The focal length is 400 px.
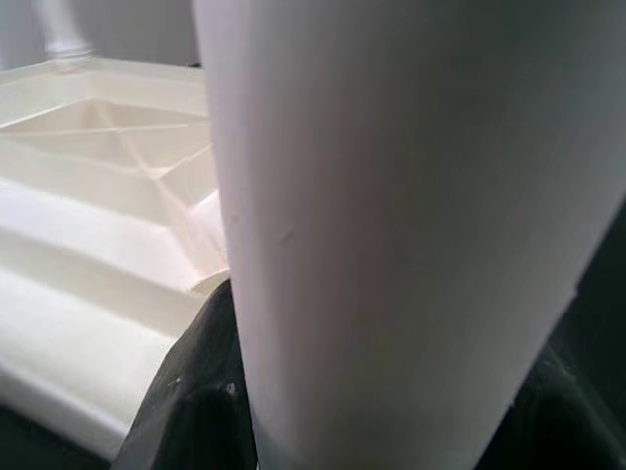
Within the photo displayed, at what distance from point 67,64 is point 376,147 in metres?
0.477

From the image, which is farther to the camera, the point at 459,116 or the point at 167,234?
the point at 167,234

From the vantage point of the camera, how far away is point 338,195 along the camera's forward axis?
0.152 ft

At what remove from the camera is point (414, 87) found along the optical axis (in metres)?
0.040

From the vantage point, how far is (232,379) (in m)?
0.058

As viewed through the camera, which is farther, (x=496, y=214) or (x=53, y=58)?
(x=53, y=58)

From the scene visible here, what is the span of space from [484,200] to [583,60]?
0.016 meters

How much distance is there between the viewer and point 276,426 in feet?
0.198

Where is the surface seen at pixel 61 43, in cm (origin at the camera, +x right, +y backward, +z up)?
(-26.3, -41.2, 19.3)

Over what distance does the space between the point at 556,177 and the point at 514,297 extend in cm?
1.7

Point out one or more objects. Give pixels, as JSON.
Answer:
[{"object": "leg", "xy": [392, 236]}]

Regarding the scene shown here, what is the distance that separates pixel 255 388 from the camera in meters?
0.061

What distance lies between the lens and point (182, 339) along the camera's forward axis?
6.4 centimetres

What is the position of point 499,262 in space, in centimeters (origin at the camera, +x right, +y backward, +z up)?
(2.3, -4.9, -0.4)

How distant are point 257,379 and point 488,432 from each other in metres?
0.035

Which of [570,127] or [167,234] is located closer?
[570,127]

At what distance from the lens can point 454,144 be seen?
0.137 ft

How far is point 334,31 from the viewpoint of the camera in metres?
0.039
